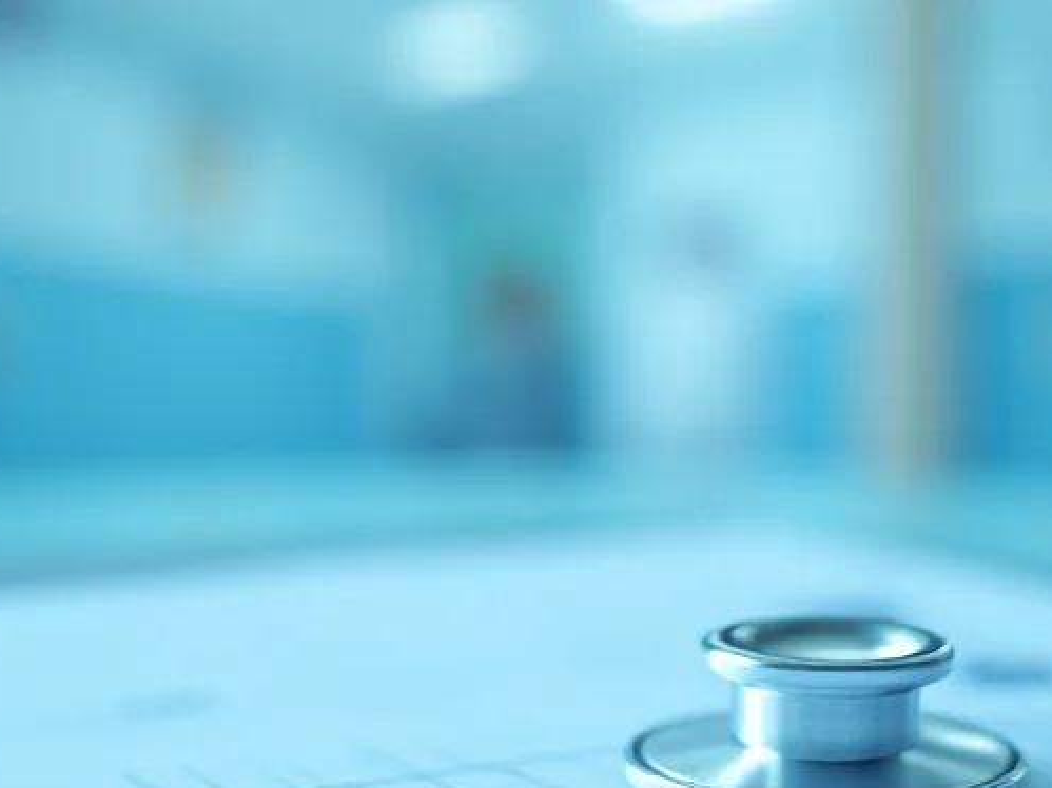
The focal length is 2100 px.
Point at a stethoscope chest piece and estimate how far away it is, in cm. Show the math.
Position in the image: (827, 734)
Edges: (641, 734), (1017, 751)
Size in pixels = sqrt((1017 - 641)^2 + (751 - 734)^2) = 376 px
Real size ≈ 4.3 cm
Distance from the camera = focal length * real size / size in pixels = 2100 * 4.3 / 376 = 24.0 cm
